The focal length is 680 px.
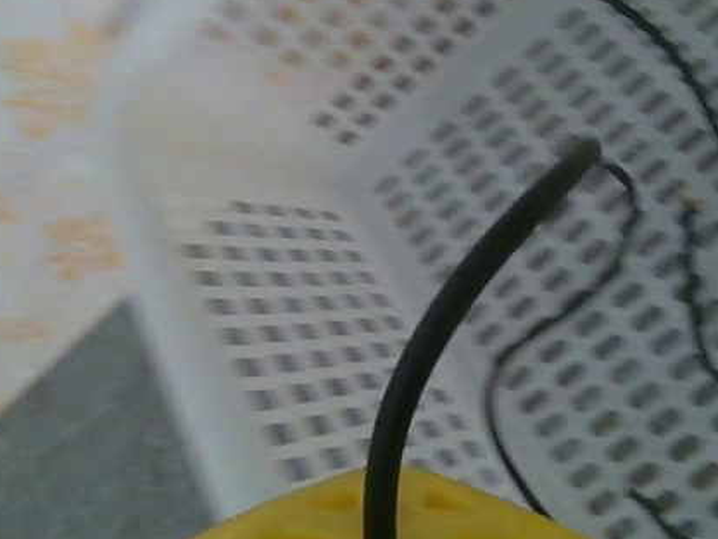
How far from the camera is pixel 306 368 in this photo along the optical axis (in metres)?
0.202

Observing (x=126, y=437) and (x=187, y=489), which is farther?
(x=126, y=437)

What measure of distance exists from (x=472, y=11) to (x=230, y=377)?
6.36 inches

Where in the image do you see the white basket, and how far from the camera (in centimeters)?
[285,132], 25.5 centimeters

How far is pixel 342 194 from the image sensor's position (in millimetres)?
276

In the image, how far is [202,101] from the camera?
22.9 centimetres

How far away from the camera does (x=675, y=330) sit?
0.209m

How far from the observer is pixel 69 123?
0.255 meters

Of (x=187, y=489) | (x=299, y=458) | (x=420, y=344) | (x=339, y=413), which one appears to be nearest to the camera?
(x=420, y=344)

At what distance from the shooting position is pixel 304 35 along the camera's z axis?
23.3 centimetres

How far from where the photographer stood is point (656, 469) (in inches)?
8.10

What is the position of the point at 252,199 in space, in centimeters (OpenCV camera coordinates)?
(-3.7, -2.5, 23.9)

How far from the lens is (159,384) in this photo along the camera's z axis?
1.089ft

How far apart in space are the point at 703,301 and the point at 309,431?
127 mm

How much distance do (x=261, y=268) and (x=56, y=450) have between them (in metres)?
0.214

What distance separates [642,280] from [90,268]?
0.814 feet

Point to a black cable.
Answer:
[440, 339]

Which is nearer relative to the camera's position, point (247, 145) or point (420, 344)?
point (420, 344)

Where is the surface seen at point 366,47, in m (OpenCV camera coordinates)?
(0.003, -0.082, 0.245)
